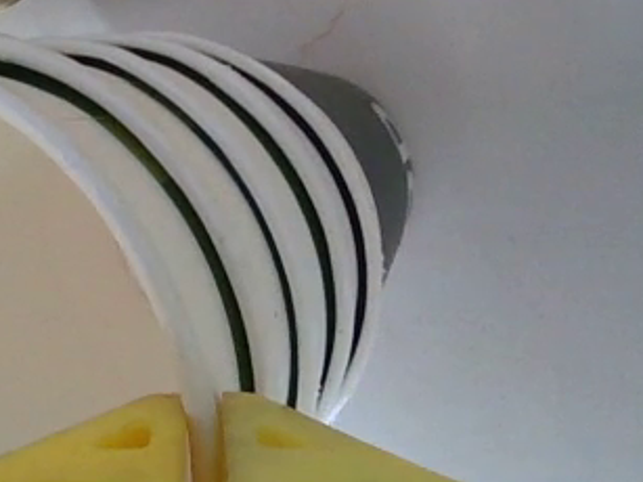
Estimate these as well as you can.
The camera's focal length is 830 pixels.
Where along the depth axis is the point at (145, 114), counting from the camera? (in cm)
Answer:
9.6
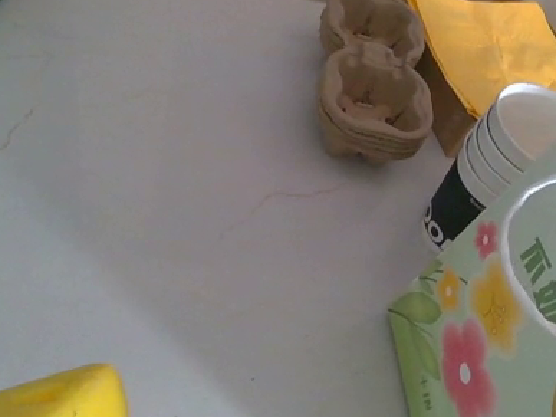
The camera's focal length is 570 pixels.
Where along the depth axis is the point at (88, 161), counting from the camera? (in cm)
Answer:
47.4
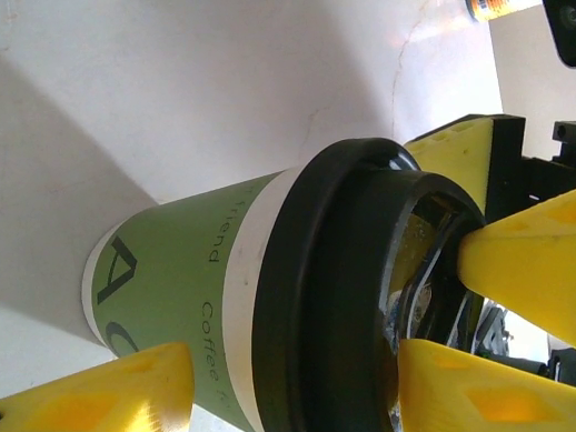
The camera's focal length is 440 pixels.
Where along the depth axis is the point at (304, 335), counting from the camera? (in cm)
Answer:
9.4
